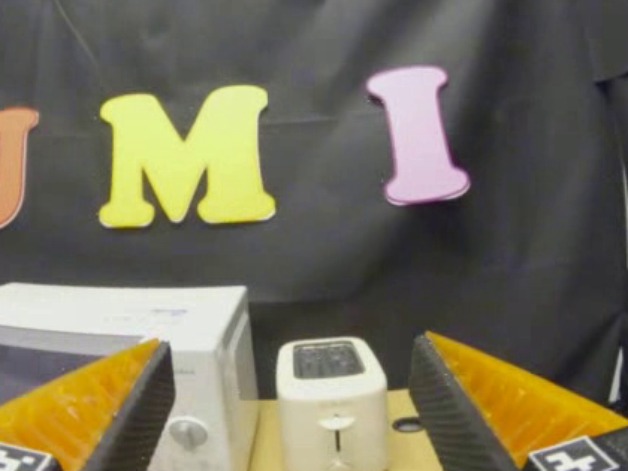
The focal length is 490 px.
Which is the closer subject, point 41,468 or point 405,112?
point 41,468

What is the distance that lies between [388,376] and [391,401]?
0.411 ft

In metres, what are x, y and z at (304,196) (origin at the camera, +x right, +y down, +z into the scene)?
(-0.018, -0.084, 0.923)

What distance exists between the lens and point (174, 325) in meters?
0.53

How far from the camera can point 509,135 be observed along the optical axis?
0.91 meters

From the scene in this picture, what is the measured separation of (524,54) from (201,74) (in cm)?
69.2

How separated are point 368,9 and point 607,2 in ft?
1.72

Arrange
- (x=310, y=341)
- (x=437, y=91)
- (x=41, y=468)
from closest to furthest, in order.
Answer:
(x=41, y=468)
(x=310, y=341)
(x=437, y=91)

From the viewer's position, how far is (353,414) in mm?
509

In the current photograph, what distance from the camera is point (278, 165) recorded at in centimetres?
92.5

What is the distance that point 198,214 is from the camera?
0.92 m

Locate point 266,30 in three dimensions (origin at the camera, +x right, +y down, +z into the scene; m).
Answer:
(-0.094, -0.483, 0.917)

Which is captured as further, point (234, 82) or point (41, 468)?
point (234, 82)

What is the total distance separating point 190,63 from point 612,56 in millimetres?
883

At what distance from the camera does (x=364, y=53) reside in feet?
2.98

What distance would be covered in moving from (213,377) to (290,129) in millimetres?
612

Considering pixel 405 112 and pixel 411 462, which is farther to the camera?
pixel 405 112

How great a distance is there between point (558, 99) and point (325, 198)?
0.54m

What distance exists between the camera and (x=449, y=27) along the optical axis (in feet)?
2.92

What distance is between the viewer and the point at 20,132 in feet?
2.90

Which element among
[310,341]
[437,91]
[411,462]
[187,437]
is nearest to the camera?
[187,437]

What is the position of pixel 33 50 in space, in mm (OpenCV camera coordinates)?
(-638, -457, 878)

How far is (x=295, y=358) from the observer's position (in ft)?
2.13
